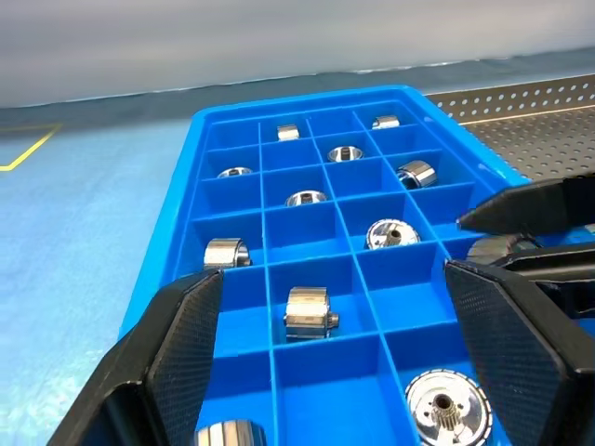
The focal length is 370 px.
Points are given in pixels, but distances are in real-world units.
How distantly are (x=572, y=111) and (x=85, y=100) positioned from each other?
714 mm

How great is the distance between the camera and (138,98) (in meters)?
0.589

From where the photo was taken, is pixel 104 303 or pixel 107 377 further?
pixel 104 303

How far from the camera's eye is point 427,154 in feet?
0.953

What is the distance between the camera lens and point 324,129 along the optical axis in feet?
1.219

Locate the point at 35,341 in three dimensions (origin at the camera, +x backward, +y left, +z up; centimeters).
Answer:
(-23.5, 17.0, -7.4)

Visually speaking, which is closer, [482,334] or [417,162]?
[482,334]

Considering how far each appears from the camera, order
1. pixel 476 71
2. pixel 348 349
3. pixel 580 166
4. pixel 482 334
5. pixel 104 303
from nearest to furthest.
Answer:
pixel 482 334
pixel 348 349
pixel 104 303
pixel 580 166
pixel 476 71

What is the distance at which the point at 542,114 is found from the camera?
45.2 cm

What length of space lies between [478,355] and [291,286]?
5.65 inches

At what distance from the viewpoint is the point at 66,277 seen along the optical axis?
280mm

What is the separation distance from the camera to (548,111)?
0.472 metres

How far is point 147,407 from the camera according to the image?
6.1 centimetres

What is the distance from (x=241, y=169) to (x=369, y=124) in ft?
0.469

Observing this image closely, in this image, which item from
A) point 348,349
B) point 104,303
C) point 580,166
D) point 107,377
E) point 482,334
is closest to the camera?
point 107,377

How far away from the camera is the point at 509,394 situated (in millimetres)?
73

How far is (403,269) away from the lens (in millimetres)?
227

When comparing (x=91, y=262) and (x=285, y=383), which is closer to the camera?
(x=285, y=383)

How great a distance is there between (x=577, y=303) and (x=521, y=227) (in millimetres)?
69

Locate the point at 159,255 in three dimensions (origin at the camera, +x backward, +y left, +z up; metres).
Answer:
(-0.199, 0.075, -0.015)

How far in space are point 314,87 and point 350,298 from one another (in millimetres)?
435

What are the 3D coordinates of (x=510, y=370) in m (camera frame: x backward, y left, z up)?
(-0.073, -0.043, -0.029)

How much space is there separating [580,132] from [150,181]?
1.583 feet
